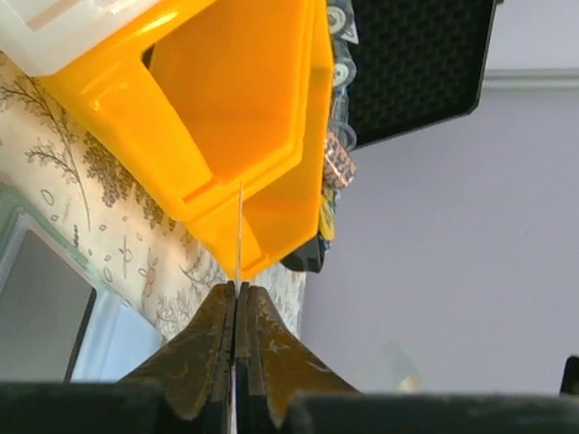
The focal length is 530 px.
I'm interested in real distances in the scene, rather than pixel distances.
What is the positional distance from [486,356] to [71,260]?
0.728 meters

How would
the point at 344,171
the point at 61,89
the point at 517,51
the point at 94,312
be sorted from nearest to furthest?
the point at 61,89 < the point at 94,312 < the point at 344,171 < the point at 517,51

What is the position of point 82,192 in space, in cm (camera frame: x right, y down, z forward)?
(-8.9, -1.1, 22.2)

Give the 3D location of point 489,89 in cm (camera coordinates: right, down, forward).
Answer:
(33.5, -21.5, 93.1)

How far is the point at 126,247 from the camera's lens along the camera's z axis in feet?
0.865

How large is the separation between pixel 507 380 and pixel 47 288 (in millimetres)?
750

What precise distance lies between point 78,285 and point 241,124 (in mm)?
112

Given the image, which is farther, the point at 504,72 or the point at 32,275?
the point at 504,72

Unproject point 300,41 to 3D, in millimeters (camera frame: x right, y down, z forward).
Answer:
(5, -90, 276)

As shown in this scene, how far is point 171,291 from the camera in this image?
1.056 feet

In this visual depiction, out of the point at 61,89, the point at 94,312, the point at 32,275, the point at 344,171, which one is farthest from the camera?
the point at 344,171

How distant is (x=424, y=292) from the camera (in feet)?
2.775

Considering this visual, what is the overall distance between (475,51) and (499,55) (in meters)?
0.170

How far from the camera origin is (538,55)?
843mm

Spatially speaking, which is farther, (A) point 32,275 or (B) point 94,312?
(B) point 94,312

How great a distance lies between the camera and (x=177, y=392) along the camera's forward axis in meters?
0.073

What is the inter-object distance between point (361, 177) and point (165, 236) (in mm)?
654

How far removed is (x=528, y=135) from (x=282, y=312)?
0.512 m

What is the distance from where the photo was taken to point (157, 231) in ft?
0.981

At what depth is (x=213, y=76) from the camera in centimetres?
27.5

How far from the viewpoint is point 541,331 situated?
2.620 ft

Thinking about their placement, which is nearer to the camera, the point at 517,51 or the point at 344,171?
the point at 344,171

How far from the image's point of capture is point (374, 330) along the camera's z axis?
839mm
